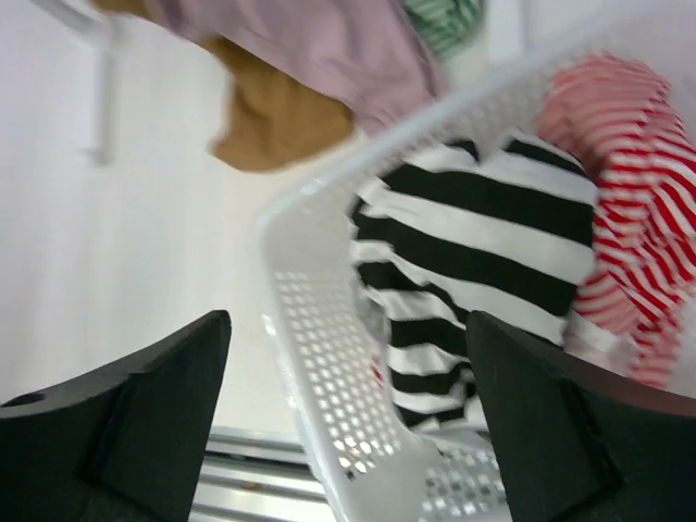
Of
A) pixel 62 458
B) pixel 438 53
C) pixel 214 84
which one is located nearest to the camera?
pixel 62 458

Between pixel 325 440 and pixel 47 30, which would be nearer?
pixel 325 440

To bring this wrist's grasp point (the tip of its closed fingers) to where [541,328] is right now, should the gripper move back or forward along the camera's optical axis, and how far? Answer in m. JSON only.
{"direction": "forward", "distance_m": 0.071}

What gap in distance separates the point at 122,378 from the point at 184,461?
0.04 meters

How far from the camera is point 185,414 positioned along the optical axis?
11.1 cm

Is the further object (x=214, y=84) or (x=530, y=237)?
(x=214, y=84)

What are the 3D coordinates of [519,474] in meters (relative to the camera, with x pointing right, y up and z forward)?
(0.042, -0.052, 0.106)

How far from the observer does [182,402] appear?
0.11 metres

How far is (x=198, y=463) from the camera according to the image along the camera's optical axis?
0.394 ft

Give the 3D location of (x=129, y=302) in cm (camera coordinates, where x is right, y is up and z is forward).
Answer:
(-26.8, -4.5, 50.9)

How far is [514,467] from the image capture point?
10.9cm

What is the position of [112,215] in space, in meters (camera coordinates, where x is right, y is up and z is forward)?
(-0.305, 0.064, 0.538)

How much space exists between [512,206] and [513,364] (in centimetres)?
12.3

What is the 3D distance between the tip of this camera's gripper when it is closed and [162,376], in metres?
0.07

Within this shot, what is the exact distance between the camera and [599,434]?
7.2cm

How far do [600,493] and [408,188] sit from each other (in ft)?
0.65

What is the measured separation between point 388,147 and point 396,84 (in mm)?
125

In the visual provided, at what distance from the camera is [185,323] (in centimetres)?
47.6

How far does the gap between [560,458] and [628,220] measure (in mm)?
190

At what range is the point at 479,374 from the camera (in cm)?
13.9

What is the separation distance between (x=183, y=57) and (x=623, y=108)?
0.50m

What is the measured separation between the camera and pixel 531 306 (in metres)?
0.22

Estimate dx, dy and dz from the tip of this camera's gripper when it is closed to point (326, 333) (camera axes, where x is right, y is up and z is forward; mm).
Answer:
(-19, -36, 200)

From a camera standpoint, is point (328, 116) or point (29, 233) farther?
point (29, 233)

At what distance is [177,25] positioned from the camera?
31.1 cm

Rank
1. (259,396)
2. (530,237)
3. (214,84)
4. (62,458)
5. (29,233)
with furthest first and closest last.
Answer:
(29,233)
(214,84)
(259,396)
(530,237)
(62,458)

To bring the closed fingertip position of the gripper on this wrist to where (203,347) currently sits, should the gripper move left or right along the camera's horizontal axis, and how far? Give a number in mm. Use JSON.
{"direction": "left", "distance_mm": 42}
